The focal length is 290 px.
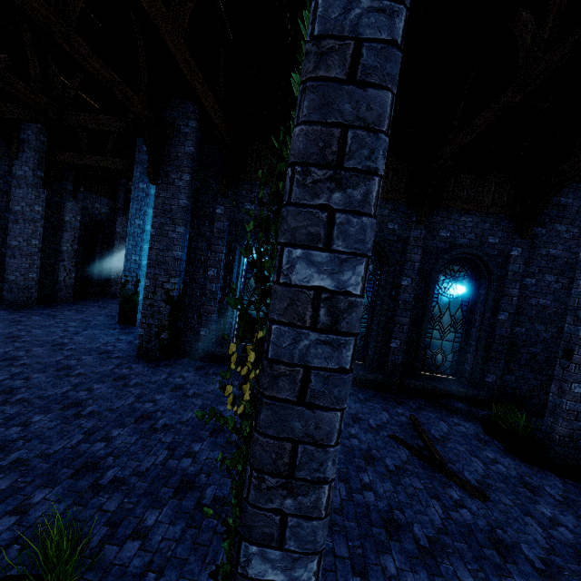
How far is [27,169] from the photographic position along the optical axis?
1221cm

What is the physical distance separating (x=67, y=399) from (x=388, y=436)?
6919 mm

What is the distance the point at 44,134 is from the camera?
12.6m

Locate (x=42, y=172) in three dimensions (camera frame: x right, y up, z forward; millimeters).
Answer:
(-10871, 5147, 12719)

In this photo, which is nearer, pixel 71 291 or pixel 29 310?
pixel 29 310

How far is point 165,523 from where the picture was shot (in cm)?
363

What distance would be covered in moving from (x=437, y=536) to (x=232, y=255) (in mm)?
7858

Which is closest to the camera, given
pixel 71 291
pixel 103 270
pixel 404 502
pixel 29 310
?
pixel 404 502

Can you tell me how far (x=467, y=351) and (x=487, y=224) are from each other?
13.0 ft

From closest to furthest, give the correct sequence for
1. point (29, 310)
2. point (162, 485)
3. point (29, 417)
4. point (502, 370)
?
point (162, 485)
point (29, 417)
point (502, 370)
point (29, 310)

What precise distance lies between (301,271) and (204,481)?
4.42 metres

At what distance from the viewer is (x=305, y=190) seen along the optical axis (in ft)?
4.64

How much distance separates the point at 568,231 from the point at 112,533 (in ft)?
40.6

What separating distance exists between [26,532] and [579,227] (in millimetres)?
13407

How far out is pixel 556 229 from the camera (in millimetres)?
8562

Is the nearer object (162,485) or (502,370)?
(162,485)

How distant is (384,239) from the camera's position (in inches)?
349

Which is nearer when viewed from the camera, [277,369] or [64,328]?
[277,369]

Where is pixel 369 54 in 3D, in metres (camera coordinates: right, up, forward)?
(0.37, 1.10, 1.36)

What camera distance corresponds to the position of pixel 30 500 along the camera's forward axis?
144 inches

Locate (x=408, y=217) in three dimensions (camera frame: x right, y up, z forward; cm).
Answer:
(356, 221, 880)

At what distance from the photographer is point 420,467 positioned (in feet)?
18.2

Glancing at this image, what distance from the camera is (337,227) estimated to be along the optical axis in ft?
4.64
